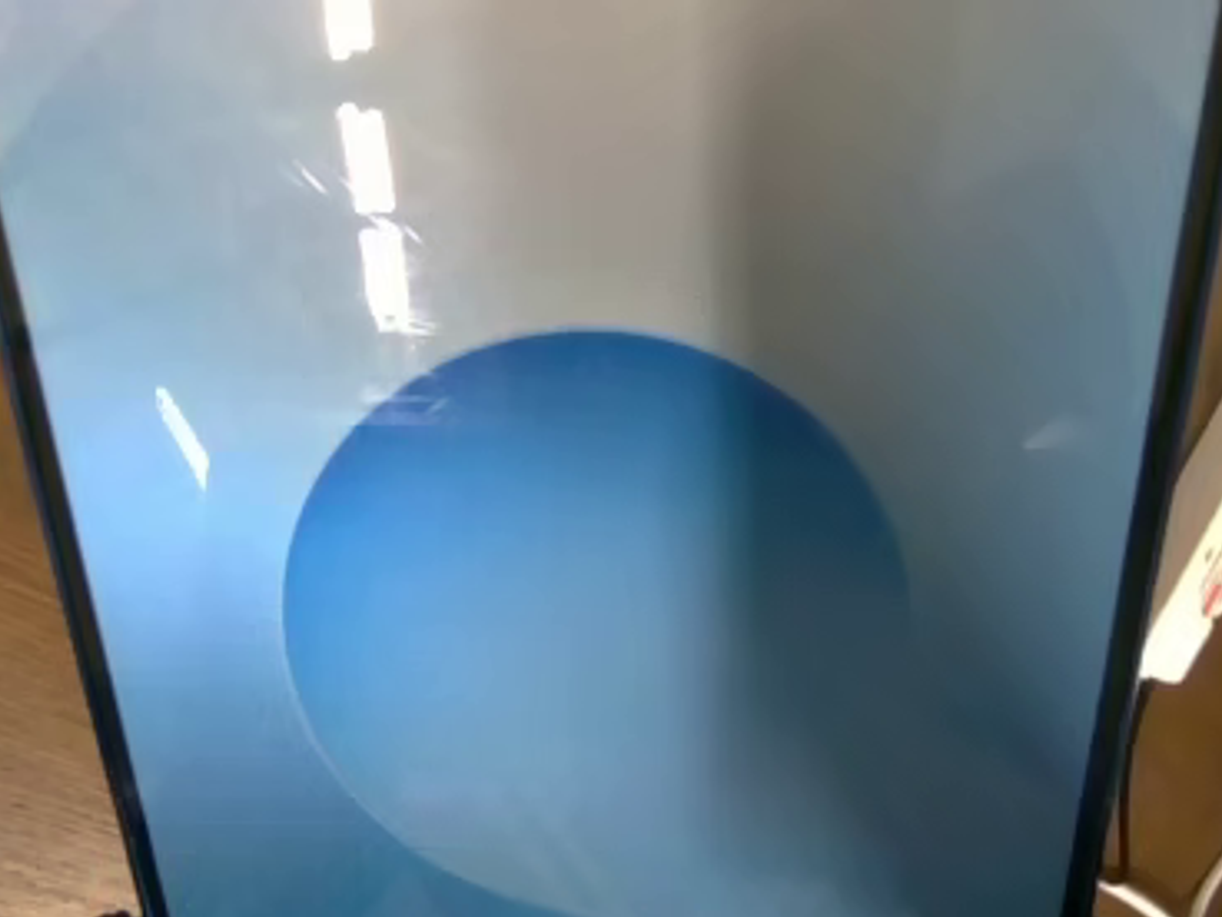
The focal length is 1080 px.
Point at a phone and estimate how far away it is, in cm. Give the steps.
Position in the image: (602, 333)
Opposite edges: (64, 598), (1147, 598)
Apparent span = 1147 - 64 = 1083 px
Physical span: about 8.0 cm
Depth = focal length * physical span / apparent span = 1080 * 8.0 / 1083 = 8.0 cm
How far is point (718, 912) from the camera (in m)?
0.087
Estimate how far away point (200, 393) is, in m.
0.076
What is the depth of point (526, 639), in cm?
8.1
